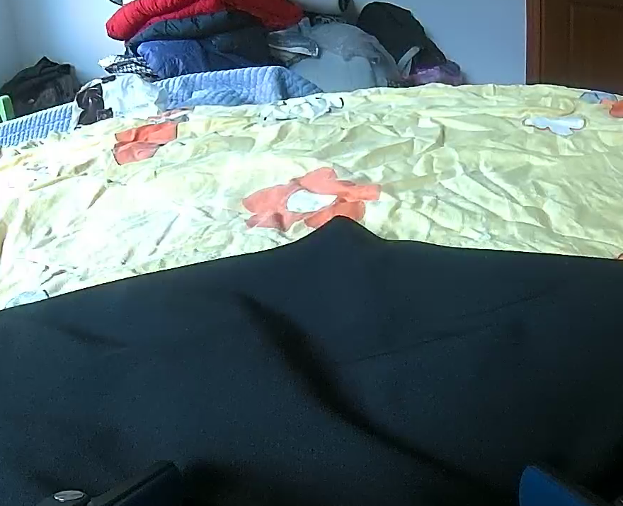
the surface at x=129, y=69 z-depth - 171 centimeters
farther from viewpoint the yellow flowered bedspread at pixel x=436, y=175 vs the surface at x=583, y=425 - the yellow flowered bedspread at pixel x=436, y=175
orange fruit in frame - no
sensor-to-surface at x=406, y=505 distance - 13 centimeters
